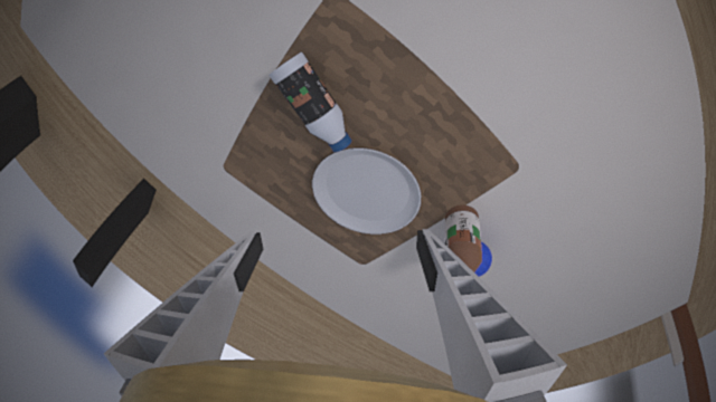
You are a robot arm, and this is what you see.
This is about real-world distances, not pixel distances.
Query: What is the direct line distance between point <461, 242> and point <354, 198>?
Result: 191 millimeters.
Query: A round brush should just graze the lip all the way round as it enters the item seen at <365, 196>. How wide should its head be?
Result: 170 millimeters.
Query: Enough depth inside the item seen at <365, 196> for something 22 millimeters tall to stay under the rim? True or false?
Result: False.
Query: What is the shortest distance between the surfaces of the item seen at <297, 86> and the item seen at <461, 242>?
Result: 197 millimeters.
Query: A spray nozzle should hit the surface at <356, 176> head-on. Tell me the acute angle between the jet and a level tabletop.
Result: 90 deg.
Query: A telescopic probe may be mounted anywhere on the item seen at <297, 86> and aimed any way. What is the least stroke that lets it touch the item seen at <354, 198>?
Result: 9 millimeters.
